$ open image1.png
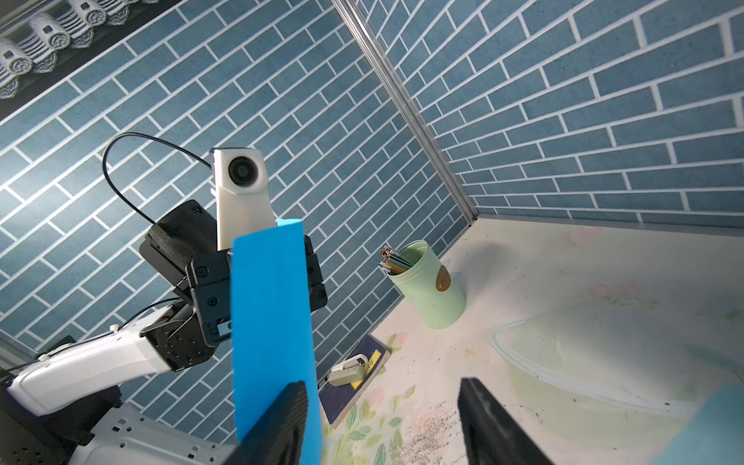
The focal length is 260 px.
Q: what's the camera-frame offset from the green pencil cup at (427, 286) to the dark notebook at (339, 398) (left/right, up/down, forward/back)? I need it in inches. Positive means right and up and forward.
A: [-7.3, -9.8, 2.8]
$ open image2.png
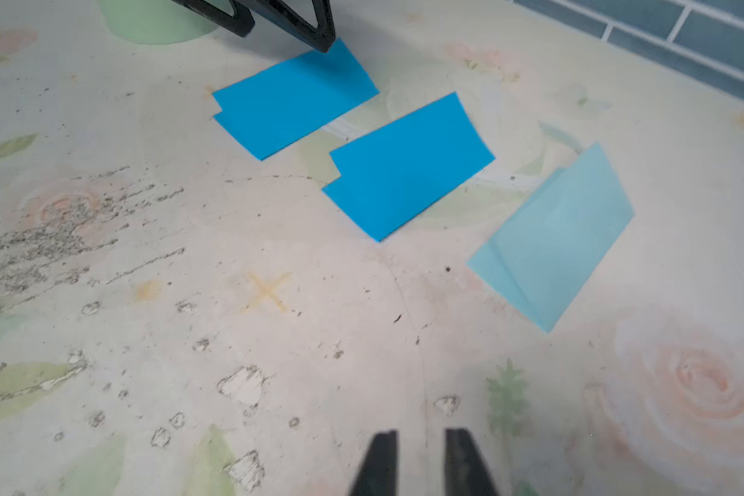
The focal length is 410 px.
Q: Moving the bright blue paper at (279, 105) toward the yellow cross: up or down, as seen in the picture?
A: down
